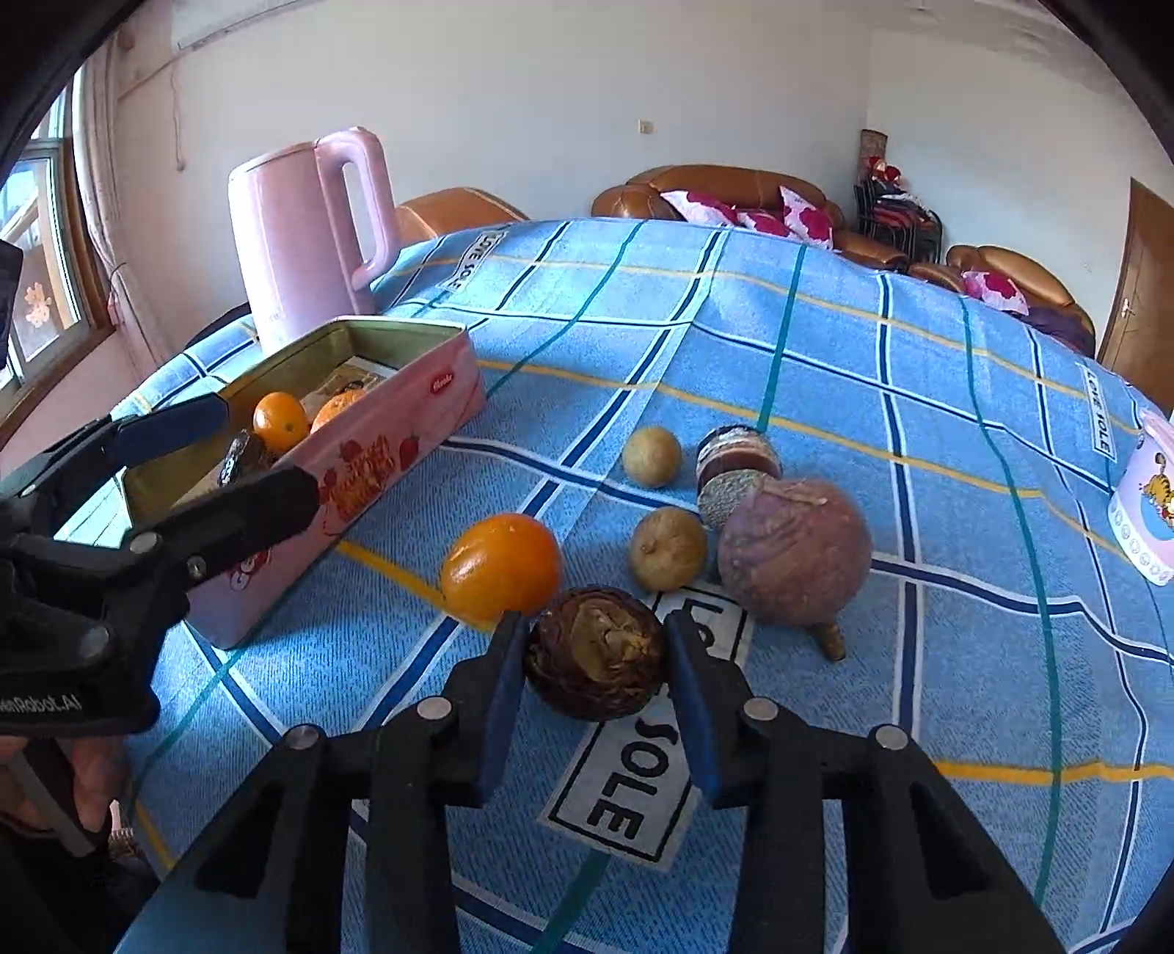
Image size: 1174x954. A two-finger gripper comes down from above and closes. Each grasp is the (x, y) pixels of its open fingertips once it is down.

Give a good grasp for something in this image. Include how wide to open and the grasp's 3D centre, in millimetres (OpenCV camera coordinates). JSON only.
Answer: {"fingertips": [[631, 641], [668, 500]], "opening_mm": 63, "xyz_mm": [21, 19, 153]}

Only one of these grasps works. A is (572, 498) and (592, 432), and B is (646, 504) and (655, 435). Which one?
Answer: B

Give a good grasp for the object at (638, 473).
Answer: [[598, 465], [703, 469]]

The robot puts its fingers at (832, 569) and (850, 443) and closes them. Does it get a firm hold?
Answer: No

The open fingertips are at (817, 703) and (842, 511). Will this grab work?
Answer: Yes

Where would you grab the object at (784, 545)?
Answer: [[689, 561], [872, 584]]

